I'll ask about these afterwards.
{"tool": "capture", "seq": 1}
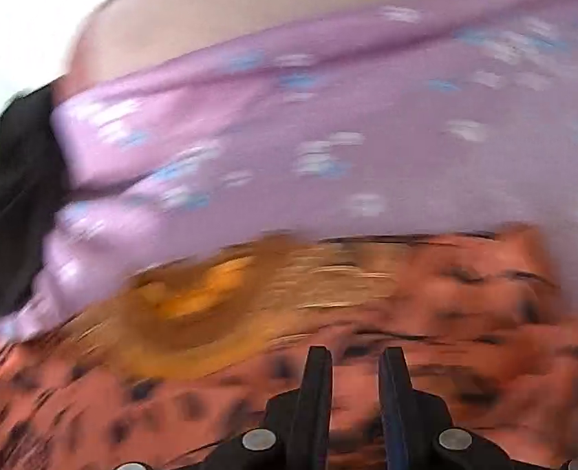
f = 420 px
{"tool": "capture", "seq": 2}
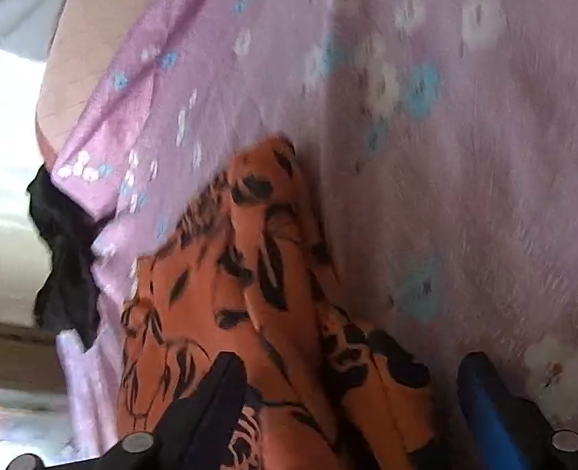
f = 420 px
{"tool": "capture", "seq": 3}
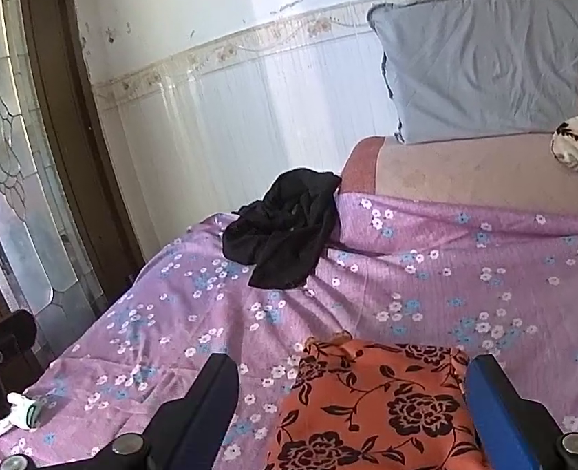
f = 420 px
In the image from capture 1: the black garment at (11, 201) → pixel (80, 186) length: 11 cm.
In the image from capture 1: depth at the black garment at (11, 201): 47 cm.
